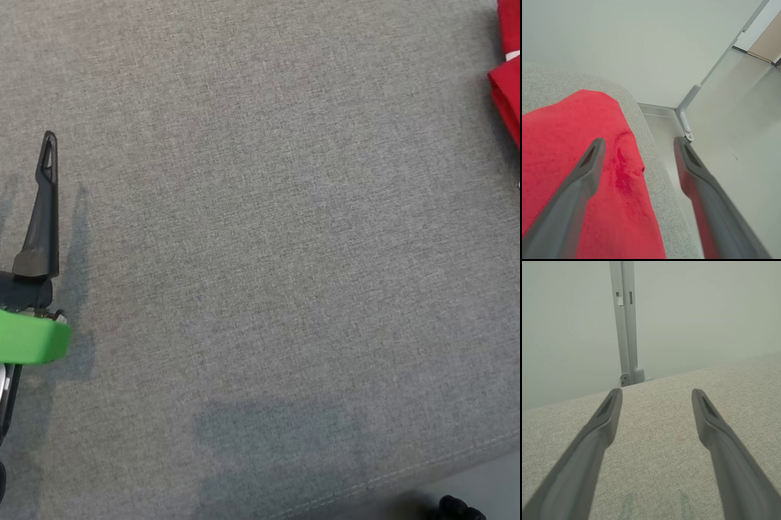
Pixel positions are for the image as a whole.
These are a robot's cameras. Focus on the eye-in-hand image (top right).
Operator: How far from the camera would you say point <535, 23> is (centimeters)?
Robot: 47.4
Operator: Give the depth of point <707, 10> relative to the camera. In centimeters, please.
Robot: 62.1
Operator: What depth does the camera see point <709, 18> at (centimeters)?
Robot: 64.6
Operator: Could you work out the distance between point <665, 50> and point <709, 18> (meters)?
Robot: 0.179
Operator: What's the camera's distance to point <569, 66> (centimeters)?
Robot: 60.0
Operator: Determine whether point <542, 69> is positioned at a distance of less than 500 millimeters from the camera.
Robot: Yes
